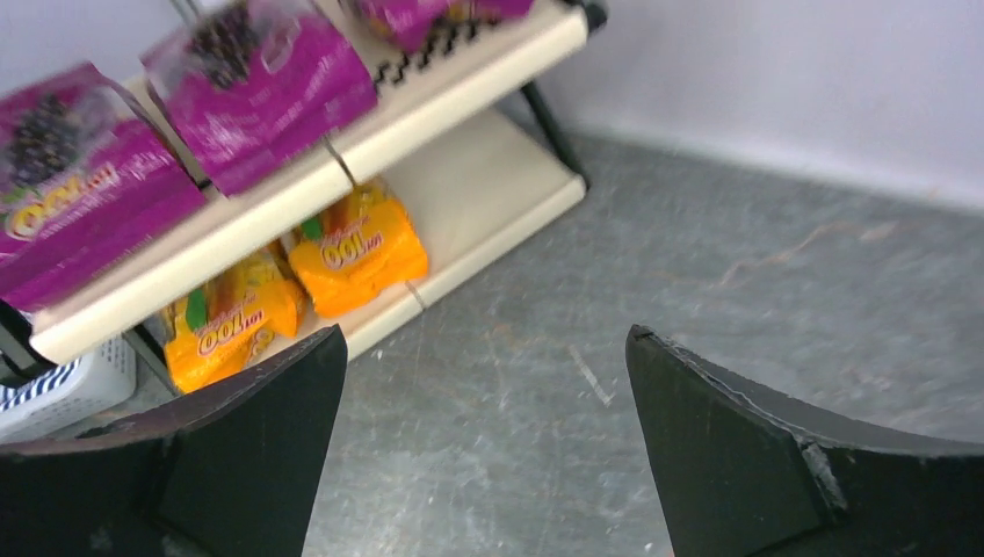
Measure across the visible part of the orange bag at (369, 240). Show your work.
Actual size ≈ 12.4 cm
Endpoints: (297, 276), (409, 222)
Apparent size = sqrt((409 - 297)^2 + (276 - 222)^2) = 124 px
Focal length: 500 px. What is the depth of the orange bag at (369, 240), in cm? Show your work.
Depth = focal length * actual size / apparent size = 500 * 12.4 / 124 = 50.0 cm
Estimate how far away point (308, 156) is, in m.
0.368
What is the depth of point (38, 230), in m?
0.299
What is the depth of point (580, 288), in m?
0.541
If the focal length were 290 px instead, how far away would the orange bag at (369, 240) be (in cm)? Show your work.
Depth = focal length * actual size / apparent size = 290 * 12.4 / 124 = 29.0 cm
